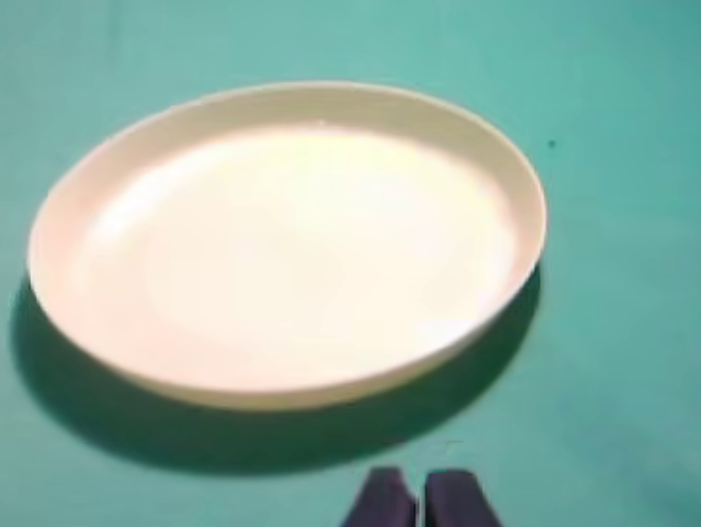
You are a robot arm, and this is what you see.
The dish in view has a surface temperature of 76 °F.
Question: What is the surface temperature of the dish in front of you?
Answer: 76 °F

Question: Tell me the distance from the camera to the plate near 286,236. Give it in mm. Tell me briefly.
Answer: Maybe 348 mm.

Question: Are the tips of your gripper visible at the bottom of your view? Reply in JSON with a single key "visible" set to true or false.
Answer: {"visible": true}

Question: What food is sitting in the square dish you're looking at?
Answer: The dish is rounded rather than square, and there is no food in it.

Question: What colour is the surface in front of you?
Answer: The surface is a teal green.

Question: How far is the surface at 445,468 from where the picture was taken? Give it in mm. Tell me briefly.
Answer: About 106 mm.

Question: What depth would a depth sensor at the camera report for the surface at 20,487? Give it in mm. Tell me briefly.
Answer: Close to 280 mm.

